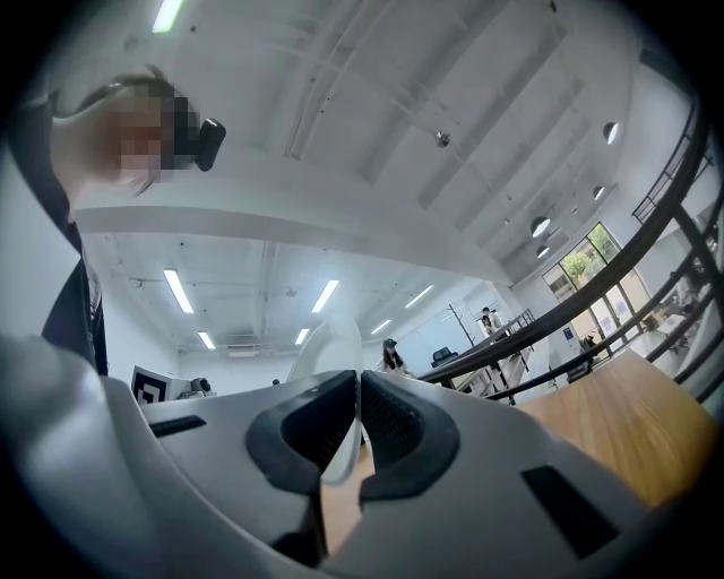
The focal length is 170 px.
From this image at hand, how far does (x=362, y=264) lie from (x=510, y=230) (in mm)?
5720

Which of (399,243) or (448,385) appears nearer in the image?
(448,385)

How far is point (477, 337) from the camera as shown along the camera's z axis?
4.959m

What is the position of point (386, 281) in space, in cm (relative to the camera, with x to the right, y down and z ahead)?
(91.0, -23.8, 556.0)

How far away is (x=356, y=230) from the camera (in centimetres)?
150.7

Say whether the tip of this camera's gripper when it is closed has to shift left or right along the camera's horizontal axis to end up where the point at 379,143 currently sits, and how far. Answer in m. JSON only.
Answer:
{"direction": "right", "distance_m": 0.332}

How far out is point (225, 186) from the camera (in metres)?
1.043

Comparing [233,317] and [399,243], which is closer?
[399,243]

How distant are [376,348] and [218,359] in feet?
20.039

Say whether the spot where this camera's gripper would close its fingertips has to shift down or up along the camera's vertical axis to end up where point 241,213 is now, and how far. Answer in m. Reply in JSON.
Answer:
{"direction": "up", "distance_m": 0.560}

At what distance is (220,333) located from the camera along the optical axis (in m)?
4.574

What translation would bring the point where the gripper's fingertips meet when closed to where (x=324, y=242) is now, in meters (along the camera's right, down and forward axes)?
(-0.290, -0.447, 1.322)

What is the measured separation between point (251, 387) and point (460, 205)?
8552 mm

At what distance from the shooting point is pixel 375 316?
23.632 feet

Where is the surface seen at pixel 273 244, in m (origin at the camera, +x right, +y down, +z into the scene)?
(-1.570, -0.800, 2.905)

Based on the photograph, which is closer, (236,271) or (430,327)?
(236,271)

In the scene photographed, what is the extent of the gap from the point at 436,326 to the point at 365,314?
9.316 feet

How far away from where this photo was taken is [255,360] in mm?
5493

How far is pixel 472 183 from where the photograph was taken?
3244mm

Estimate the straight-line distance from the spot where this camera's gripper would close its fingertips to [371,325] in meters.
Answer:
7.385

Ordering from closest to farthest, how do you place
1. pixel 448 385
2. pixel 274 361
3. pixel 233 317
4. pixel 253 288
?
1. pixel 448 385
2. pixel 253 288
3. pixel 233 317
4. pixel 274 361

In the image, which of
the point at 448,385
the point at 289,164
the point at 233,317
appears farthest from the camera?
the point at 233,317

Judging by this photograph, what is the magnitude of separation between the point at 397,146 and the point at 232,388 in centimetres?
776.9

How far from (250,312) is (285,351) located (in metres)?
2.557

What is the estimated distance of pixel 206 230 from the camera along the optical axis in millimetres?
946

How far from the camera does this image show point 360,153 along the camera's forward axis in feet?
7.358

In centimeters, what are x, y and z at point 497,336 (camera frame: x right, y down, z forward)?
(203.0, 70.7, 205.4)
